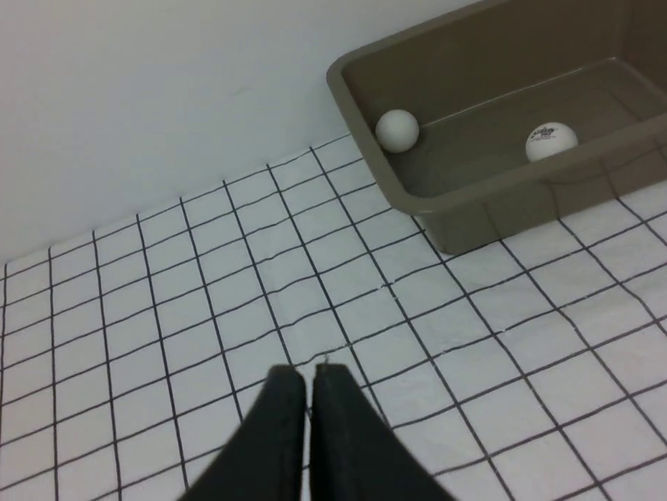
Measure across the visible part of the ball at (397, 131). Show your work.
True size ≈ 3.9 cm
Opposite edges: (397, 110), (397, 153)
Apparent size = 153 - 110 = 43 px
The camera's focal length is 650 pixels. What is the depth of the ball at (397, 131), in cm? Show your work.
Distance from the camera = focal length × true size / apparent size = 650 × 3.9 / 43 = 59.0 cm
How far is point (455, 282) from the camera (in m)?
0.50
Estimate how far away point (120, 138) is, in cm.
60.9
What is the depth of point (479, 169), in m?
0.57
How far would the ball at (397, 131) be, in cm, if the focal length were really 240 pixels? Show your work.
Distance from the camera = focal length × true size / apparent size = 240 × 3.9 / 43 = 21.8 cm
